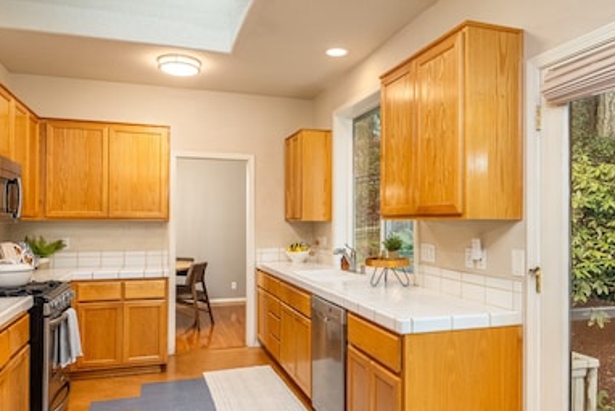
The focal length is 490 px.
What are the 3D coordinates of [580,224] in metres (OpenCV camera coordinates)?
(1.17, 0.08, 2.04)

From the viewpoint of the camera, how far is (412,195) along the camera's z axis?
2688 mm

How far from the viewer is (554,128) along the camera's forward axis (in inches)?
84.4

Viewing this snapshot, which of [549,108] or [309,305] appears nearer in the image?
[549,108]

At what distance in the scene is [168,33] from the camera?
385 cm

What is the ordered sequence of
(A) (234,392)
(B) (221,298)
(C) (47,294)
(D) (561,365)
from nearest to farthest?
(D) (561,365) → (C) (47,294) → (A) (234,392) → (B) (221,298)

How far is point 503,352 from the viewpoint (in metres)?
2.26

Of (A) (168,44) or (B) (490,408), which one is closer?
(B) (490,408)

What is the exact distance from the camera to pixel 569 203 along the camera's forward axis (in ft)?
6.85

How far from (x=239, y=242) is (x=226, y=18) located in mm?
4576

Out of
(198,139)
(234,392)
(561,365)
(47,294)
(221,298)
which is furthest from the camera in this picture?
(221,298)

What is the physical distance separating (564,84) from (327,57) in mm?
2408

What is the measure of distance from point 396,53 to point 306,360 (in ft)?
7.63

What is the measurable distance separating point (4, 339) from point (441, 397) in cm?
207

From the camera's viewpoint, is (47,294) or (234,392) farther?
(234,392)

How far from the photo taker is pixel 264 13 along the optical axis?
329cm

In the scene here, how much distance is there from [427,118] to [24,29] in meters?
2.96

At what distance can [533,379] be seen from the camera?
2.21 metres

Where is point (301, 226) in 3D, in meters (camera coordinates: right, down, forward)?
(-0.05, 0.24, 5.48)

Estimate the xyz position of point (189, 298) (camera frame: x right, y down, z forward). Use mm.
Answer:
(-1506, 1203, 6273)

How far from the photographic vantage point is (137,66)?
14.5 ft

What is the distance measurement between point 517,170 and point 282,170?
341cm

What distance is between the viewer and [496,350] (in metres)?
2.25
